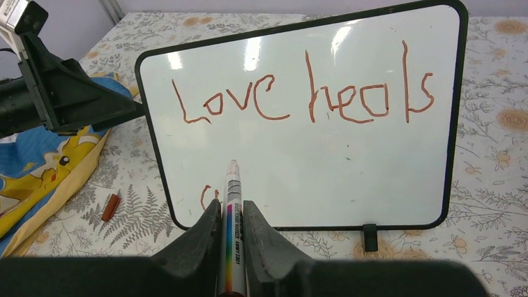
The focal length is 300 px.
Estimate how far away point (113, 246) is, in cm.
41.2
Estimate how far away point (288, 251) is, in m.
0.085
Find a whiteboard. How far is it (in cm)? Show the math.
Pixel: (253, 94)
Edge pixels: (159, 161), (457, 108)
Size in the image = √((457 - 159)² + (161 - 108)²) = 303 px
True size ≈ 29.6 cm
Depth = focal length · true size / size in the image = 300 · 29.6 / 303 = 29.3 cm
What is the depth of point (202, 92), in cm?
30.5
